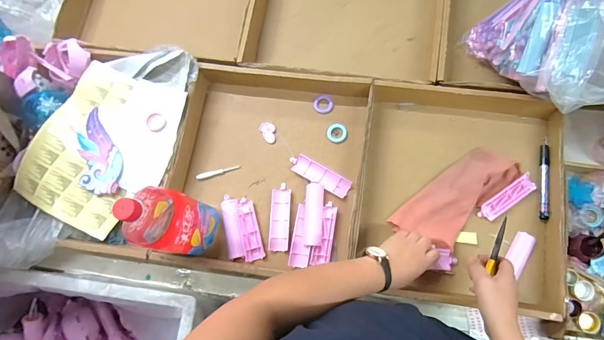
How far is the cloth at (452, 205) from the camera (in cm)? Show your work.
Opposite edges: (387, 220), (517, 164)
Physical size across the line of sight ≈ 25.7 cm
Size in pixels = √((517 - 387)² + (220 - 164)²) = 142 px
Focal length ≈ 350 px
Depth = focal length × physical size / size in pixels = 350 × 25.7 / 142 = 63.3 cm
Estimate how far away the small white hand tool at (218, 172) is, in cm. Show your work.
Opposite edges: (195, 178), (240, 167)
Physical size across the line of sight ≈ 9.0 cm
Size in pixels = √((240 - 195)² + (178 - 167)²) = 46 px
Depth = focal length × physical size / size in pixels = 350 × 9.0 / 46 = 68.5 cm
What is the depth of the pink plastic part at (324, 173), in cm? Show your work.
Opposite edges: (290, 158), (348, 190)
Physical size across the line of sight ≈ 12.7 cm
Size in pixels = √((348 - 290)² + (190 - 158)²) = 66 px
Depth = focal length × physical size / size in pixels = 350 × 12.7 / 66 = 67.3 cm
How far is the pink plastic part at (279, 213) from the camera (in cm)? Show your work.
Opposite edges: (282, 182), (279, 251)
Physical size across the line of sight ≈ 12.7 cm
Size in pixels = √((282 - 279)² + (251 - 182)²) = 69 px
Depth = focal length × physical size / size in pixels = 350 × 12.7 / 69 = 64.4 cm
